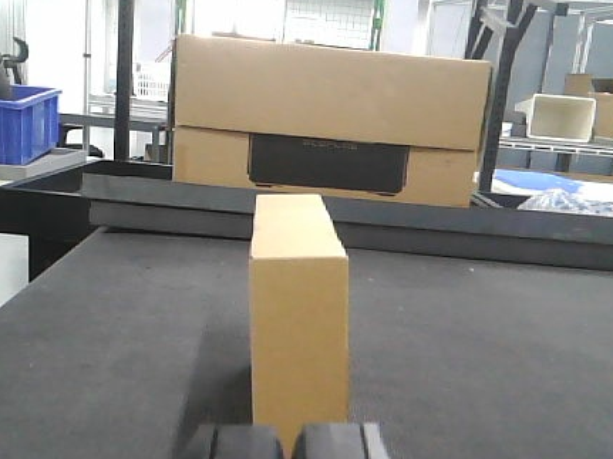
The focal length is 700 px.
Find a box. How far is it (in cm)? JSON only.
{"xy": [299, 262], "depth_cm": 35.2}
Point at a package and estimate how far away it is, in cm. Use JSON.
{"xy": [322, 120], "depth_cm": 103.3}
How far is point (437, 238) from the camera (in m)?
1.058
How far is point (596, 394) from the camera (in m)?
0.614
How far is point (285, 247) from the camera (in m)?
0.371
